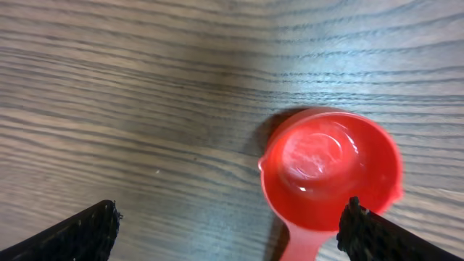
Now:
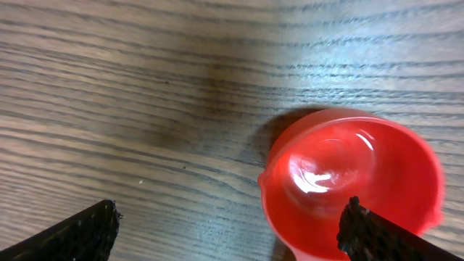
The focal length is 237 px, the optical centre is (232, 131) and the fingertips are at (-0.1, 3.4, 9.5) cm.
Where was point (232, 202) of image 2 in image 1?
[235, 189]
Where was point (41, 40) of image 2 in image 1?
[78, 52]
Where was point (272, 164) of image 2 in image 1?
[269, 152]
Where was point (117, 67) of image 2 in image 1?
[141, 74]
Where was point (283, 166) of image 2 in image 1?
[278, 155]
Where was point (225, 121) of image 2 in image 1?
[230, 119]
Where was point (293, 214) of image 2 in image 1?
[287, 196]
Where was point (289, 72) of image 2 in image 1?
[283, 78]
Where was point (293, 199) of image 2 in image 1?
[288, 184]
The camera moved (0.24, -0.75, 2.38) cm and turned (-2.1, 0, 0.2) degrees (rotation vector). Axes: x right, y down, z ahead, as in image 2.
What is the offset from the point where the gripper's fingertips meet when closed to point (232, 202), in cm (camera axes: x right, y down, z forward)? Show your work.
Same point in image 1: (235, 189)
Lens distortion: small
With the camera's turn undone = (235, 189) rotated by (2.1, 0, -0.2) degrees = (235, 180)
Disparity in y = 180 - 202 = -22 px
Pixels from centre = 180 - 131 = 49 px
Depth = (focal length * move down - pixels from centre * move ahead) / disparity = (237 * (-0.75) - 49 * 2.38) / (-22) = (-177.75 - 116.62) / (-22) = -294.37 / (-22) = 13.4 cm
Right of the camera = (x - centre x) * depth / focal length = (232 - 232) * 13.4 / 237 = 0.0 cm
Down from the camera = (y - centre y) * depth / focal length = (202 - 131) * 13.4 / 237 = 4.0 cm
From the fingertips = (right, down, depth) - fingertips = (0.0, 4.0, 13.4) - (-0.1, 3.4, 9.5) = (0.1, 0.6, 3.9) cm
Would the fingertips close on that exact spot? no
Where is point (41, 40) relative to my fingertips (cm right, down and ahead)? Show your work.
Same point in image 1: (78, 52)
Lens distortion: small
With the camera's turn undone = (78, 52) rotated by (2.1, 0, -0.2) degrees = (76, 43)
Disparity in x = 76 - 41 = 35 px
Pixels from centre = 76 - 232 = -156 px
Depth = (focal length * move right - pixels from centre * move ahead) / disparity = (237 * 0.24 - (-156) * 2.38) / 35 = (56.88 - (-371.28)) / 35 = 428.16 / 35 = 12.2 cm
Right of the camera ~ -10.0 cm
Down from the camera ~ -4.8 cm
From the fingertips = (right, down, depth) - fingertips = (-10.0, -4.8, 12.2) - (-0.1, 3.4, 9.5) = (-9.9, -8.2, 2.7) cm
Would the fingertips close on that exact spot? no
